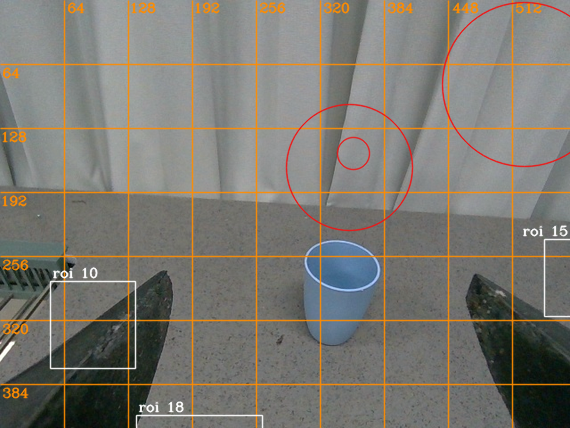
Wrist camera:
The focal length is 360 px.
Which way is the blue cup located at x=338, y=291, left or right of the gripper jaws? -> Right
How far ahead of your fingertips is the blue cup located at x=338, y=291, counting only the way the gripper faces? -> 18.5 centimetres
